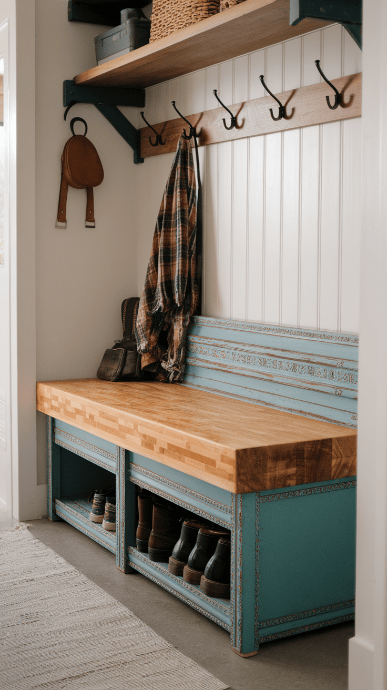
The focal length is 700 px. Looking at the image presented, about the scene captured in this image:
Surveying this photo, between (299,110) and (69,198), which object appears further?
(69,198)

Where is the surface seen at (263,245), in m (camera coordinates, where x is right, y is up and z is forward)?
(0.29, 0.41, 2.87)

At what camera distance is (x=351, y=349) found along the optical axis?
2.38 m

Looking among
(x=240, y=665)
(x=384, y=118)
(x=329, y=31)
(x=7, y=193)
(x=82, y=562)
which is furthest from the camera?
(x=7, y=193)

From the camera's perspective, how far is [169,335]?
3348 mm

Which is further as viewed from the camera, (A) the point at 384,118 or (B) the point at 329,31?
(B) the point at 329,31

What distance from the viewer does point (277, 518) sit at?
219 centimetres

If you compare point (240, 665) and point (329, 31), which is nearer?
point (240, 665)

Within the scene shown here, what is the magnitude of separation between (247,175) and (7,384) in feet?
5.21

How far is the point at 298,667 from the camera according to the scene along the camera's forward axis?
6.88ft

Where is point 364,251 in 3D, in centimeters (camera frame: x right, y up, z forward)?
(45, 25, 184)

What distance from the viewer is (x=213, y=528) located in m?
2.46

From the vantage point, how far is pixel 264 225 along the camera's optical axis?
2.85 metres

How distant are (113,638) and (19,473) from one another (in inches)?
54.5

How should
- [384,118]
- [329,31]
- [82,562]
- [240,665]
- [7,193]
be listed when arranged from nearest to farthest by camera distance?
[384,118] < [240,665] < [329,31] < [82,562] < [7,193]

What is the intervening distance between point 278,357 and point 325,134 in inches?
33.0

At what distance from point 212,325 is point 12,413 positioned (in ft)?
3.69

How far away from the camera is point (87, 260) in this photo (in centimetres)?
365

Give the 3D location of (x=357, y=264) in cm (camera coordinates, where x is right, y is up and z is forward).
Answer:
(57, 28, 243)

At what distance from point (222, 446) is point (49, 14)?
8.06 feet

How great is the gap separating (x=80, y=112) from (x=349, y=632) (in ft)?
8.88

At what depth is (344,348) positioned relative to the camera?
94.7 inches

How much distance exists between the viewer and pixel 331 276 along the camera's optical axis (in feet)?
8.33
